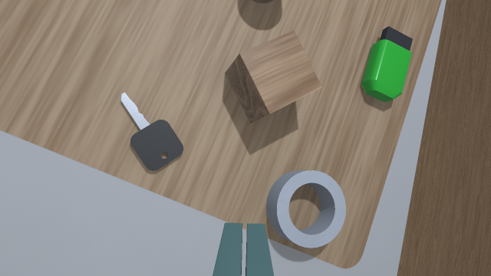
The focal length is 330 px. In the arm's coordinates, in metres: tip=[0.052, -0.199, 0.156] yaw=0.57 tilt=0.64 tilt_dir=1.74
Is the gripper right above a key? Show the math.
Key: at (152, 139)
Spot straight below the gripper: (185, 202)
Gap right in the image ≈ -0.021 m
Gap up in the image ≈ 0.038 m
Image right, in the arm's axes = (cos(yaw), sin(yaw)) = (cos(0.57), sin(0.57)) = (0.842, 0.540)
Image up, in the arm's axes = (-sin(yaw), cos(yaw)) = (-0.540, 0.842)
Move = gap right * image right + gap up * image up = -0.021 * (0.842, 0.540) + 0.038 * (-0.540, 0.842) = (-0.038, 0.021) m
Target = tip + move = (0.052, -0.199) + (-0.038, 0.021) = (0.014, -0.178) m
Length of the move = sqrt((-0.038)^2 + 0.021^2) = 0.043 m
Lined up (within 0.02 m)? 0.043 >= 0.02, so no
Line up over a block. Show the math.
Block: at (271, 76)
Spot straight below the gripper: (185, 202)
Gap right in the image ≈ 0.043 m
Gap up in the image ≈ 0.074 m
Image right, in the arm's axes = (cos(yaw), sin(yaw)) = (cos(0.57), sin(0.57)) = (0.842, 0.540)
Image up, in the arm's axes = (-sin(yaw), cos(yaw)) = (-0.540, 0.842)
Move = gap right * image right + gap up * image up = 0.043 * (0.842, 0.540) + 0.074 * (-0.540, 0.842) = (-0.004, 0.086) m
Target = tip + move = (0.052, -0.199) + (-0.004, 0.086) = (0.048, -0.113) m
Length of the move = sqrt((-0.004)^2 + 0.086^2) = 0.086 m
Already lined up (within 0.02 m)? 0.086 >= 0.02, so no
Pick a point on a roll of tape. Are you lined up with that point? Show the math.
Roll of tape: at (327, 213)
Spot straight below the gripper: (185, 202)
Gap right in the image ≈ 0.092 m
Gap up in the image ≈ -0.006 m
Image right, in the arm's axes = (cos(yaw), sin(yaw)) = (cos(0.57), sin(0.57)) = (0.842, 0.540)
Image up, in the arm's axes = (-sin(yaw), cos(yaw)) = (-0.540, 0.842)
Move = gap right * image right + gap up * image up = 0.092 * (0.842, 0.540) + (-0.006) * (-0.540, 0.842) = (0.081, 0.045) m
Target = tip + move = (0.052, -0.199) + (0.081, 0.045) = (0.133, -0.154) m
Length of the move = sqrt(0.081^2 + 0.045^2) = 0.093 m
Lined up (within 0.02 m)? 0.093 >= 0.02, so no
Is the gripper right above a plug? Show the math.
Plug: at (388, 65)
Spot straight below the gripper: (185, 202)
Gap right in the image ≈ 0.138 m
Gap up in the image ≈ 0.098 m
Image right, in the arm's axes = (cos(yaw), sin(yaw)) = (cos(0.57), sin(0.57)) = (0.842, 0.540)
Image up, in the arm's axes = (-sin(yaw), cos(yaw)) = (-0.540, 0.842)
Move = gap right * image right + gap up * image up = 0.138 * (0.842, 0.540) + 0.098 * (-0.540, 0.842) = (0.063, 0.157) m
Target = tip + move = (0.052, -0.199) + (0.063, 0.157) = (0.115, -0.042) m
Length of the move = sqrt(0.063^2 + 0.157^2) = 0.169 m
Lined up (within 0.02 m)? 0.169 >= 0.02, so no
